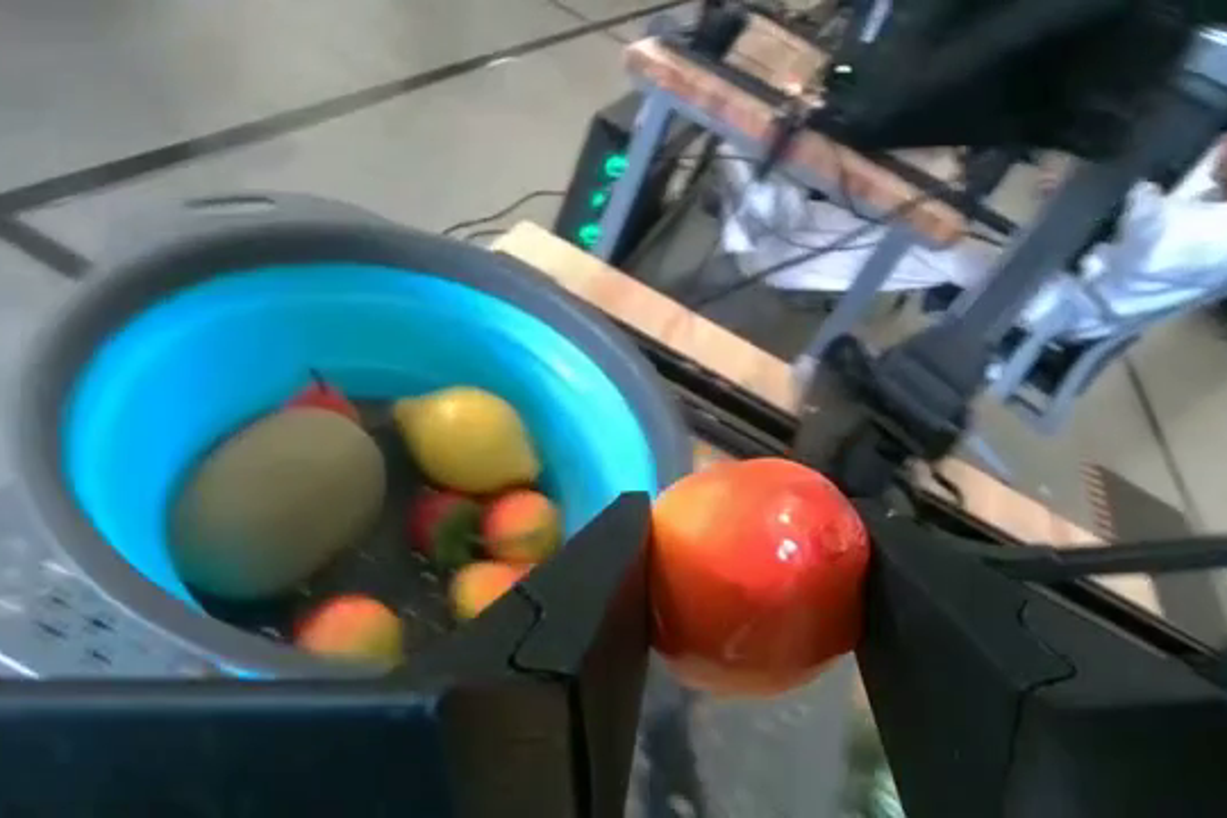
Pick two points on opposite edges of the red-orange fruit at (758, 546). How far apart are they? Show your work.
Physical span ≈ 2.9 cm
Edges: (758, 460), (758, 696)
Apparent span = 696 - 460 = 236 px
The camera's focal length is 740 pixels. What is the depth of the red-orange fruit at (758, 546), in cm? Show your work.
Depth = focal length × physical span / apparent span = 740 × 2.9 / 236 = 9.1 cm
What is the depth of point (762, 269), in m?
2.26
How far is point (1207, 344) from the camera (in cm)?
481.1
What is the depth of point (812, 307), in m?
2.38
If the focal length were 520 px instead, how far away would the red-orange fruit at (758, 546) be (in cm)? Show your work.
Depth = focal length × physical span / apparent span = 520 × 2.9 / 236 = 6.4 cm
